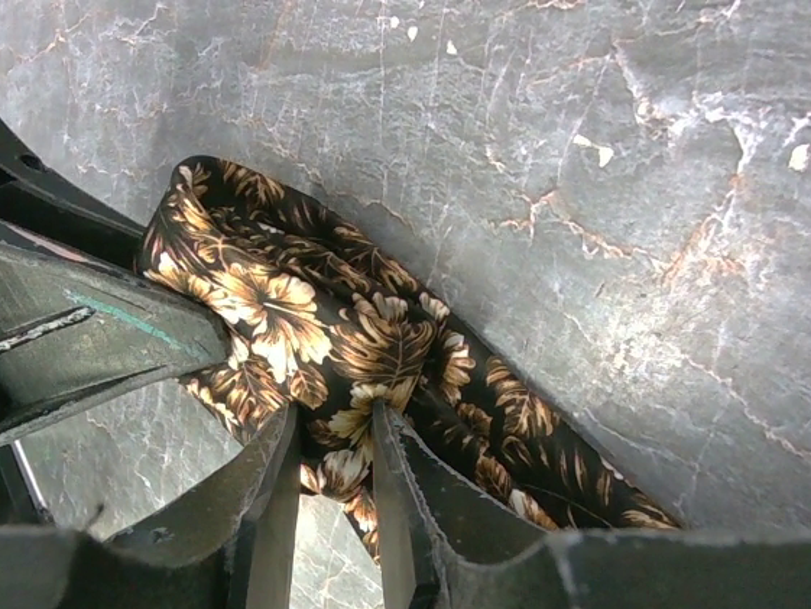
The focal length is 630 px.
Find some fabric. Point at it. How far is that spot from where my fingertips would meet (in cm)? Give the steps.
Where the fingertips would meet: pixel (335, 419), depth ≈ 15.0 cm
Fabric: pixel (347, 339), depth ≈ 13.3 cm
Forward = object depth - fingertip depth = 13.3 - 15.0 = -1.7 cm
Right of the fingertips ≈ 0.3 cm
Down from the fingertips ≈ -1.9 cm
Distance = sqrt(forward^2 + right^2 + down^2) = sqrt((-1.7)^2 + 0.3^2 + (-1.9)^2) = 2.6 cm
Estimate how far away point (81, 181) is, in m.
0.30
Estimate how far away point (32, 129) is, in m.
0.34
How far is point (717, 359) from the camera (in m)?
0.11
